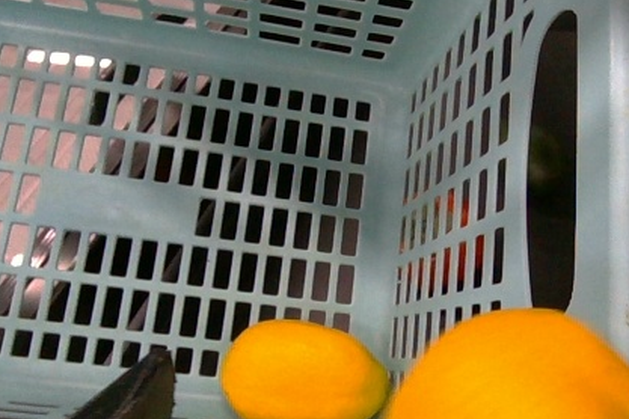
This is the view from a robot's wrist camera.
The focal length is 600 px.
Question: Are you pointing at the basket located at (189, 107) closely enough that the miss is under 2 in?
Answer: Nope

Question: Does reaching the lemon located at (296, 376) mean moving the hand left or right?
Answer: left

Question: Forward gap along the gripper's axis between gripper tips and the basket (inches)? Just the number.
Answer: 10.1

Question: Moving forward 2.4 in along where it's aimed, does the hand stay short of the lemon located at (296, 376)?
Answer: Yep

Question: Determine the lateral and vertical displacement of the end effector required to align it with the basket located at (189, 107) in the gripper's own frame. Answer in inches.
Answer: 4.0 left and 1.4 down

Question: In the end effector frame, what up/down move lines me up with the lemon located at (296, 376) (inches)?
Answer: 5.1 down

